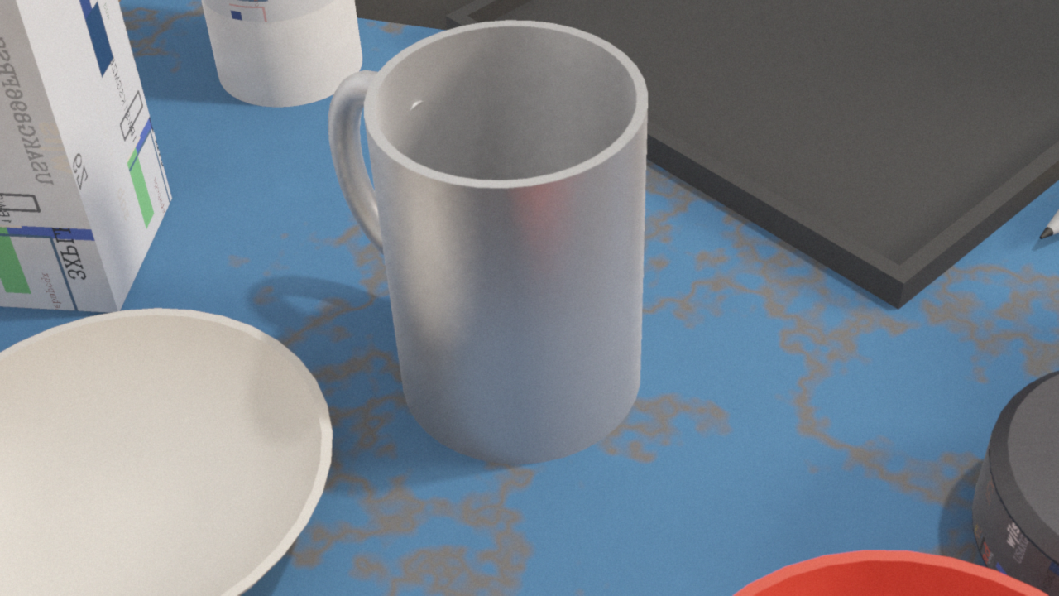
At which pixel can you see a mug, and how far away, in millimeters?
(505,256), 371 millimeters

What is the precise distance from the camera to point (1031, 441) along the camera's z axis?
1.259 feet

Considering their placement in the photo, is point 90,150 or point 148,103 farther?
point 148,103

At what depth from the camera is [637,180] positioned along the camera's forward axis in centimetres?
38.3

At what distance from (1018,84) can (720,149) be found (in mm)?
126

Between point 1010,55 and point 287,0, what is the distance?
0.29m

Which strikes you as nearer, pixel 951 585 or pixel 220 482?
pixel 951 585

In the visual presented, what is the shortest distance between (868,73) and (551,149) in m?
0.19

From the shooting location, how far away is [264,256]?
503mm

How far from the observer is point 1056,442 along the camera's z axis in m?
0.38

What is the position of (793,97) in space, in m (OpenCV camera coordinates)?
(0.104, -0.079, 0.556)

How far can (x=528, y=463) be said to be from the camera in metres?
0.43

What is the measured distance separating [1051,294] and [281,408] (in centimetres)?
25.7

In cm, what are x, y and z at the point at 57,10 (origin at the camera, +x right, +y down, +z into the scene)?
(-14.2, -8.6, 42.5)

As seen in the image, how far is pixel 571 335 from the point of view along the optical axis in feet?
1.30

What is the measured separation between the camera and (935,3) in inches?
23.65

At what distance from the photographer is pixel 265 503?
413 millimetres

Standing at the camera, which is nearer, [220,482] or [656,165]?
[220,482]
